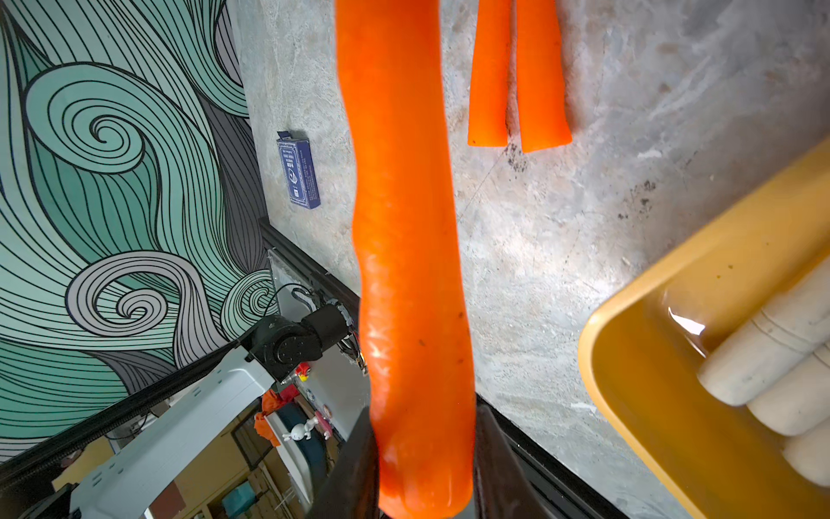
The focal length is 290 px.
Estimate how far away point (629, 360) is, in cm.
18.0
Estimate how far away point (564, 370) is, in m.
0.266
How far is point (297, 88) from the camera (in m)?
0.388
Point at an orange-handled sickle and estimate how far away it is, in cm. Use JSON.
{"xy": [413, 312], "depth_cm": 6.8}
